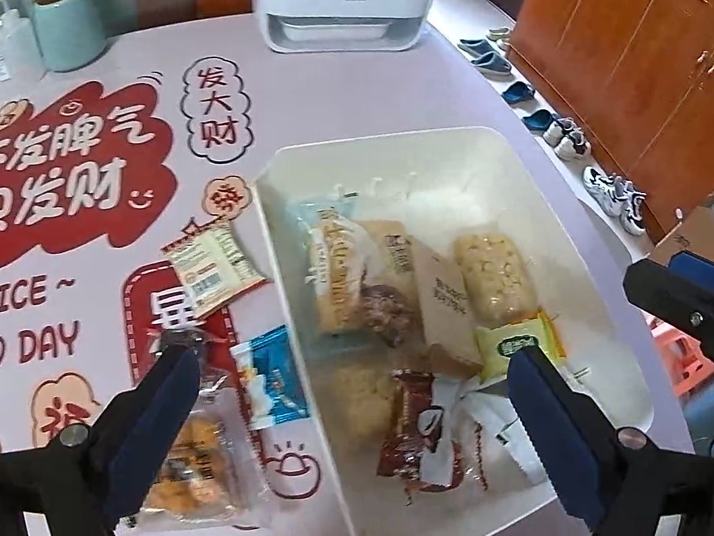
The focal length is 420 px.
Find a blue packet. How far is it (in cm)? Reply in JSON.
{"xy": [278, 381], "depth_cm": 27.8}
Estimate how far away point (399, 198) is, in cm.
41.3
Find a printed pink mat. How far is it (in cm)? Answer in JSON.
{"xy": [35, 185], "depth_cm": 37.5}
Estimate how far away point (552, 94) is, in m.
1.82
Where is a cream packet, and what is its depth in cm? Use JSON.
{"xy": [214, 270], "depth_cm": 33.6}
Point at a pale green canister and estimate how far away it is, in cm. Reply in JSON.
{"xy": [69, 23], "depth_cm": 43.6}
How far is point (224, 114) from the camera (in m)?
0.47
